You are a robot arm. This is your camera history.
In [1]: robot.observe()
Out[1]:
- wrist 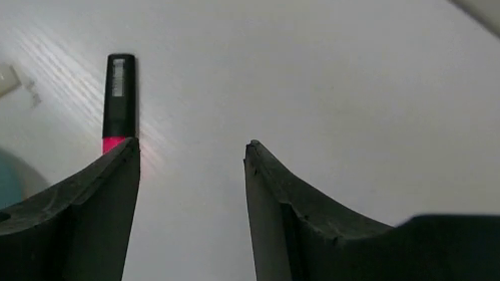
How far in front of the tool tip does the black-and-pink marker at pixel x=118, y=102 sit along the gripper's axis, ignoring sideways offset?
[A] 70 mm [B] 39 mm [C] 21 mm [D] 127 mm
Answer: D
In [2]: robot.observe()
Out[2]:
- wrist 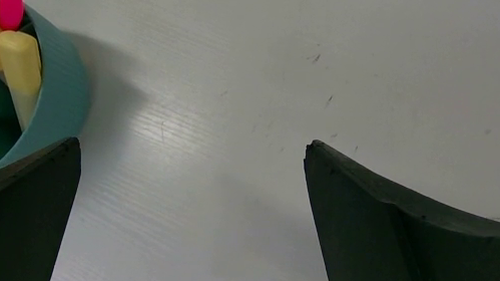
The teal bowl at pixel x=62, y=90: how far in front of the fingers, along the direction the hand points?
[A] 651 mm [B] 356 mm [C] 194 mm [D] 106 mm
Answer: D
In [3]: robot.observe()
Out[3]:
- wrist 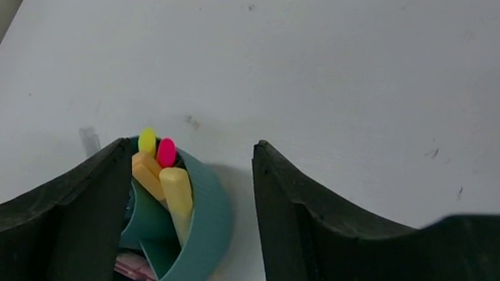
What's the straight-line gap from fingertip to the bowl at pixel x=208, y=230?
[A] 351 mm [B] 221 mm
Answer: B
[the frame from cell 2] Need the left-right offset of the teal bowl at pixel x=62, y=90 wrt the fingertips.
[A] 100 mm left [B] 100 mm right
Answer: A
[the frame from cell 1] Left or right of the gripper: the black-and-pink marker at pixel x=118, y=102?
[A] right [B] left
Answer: B
